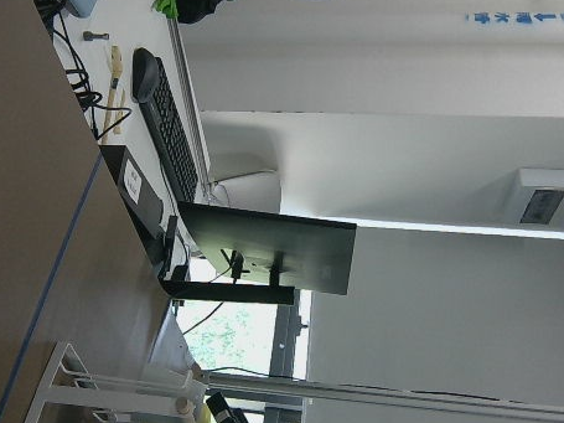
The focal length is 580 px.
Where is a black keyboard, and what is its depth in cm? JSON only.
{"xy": [159, 112], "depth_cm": 125.1}
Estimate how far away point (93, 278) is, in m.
0.772
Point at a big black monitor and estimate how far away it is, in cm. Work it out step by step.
Location: (285, 253)
Endpoints: (201, 251), (350, 269)
Size in pixels = √((350 - 201)² + (269 - 251)²) = 150 px
True size ≈ 31.2 cm
Distance from the camera = focal length × true size / size in pixels = 580 × 31.2 / 150 = 120.6 cm
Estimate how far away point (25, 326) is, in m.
0.612
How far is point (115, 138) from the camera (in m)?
1.074
